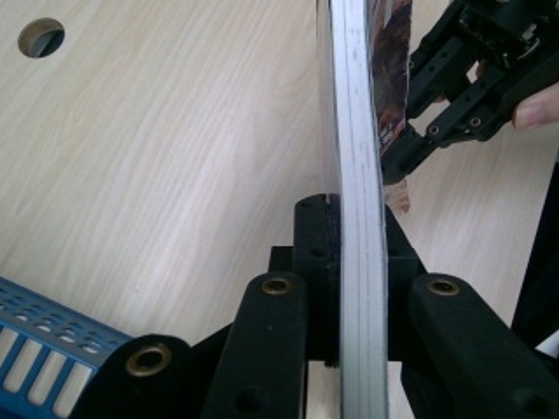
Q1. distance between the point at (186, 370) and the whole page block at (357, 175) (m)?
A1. My estimate is 0.043 m.

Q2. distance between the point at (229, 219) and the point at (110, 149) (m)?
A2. My estimate is 0.135 m.

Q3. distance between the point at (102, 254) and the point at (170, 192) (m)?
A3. My estimate is 0.078 m.

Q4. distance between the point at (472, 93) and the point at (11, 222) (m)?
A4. My estimate is 0.389 m.

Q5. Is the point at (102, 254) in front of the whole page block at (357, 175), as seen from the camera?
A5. No.

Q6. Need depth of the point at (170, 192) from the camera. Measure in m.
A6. The depth is 0.349 m.

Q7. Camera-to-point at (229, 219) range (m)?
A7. About 0.337 m.

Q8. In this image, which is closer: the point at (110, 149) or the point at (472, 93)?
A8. The point at (472, 93) is closer to the camera.

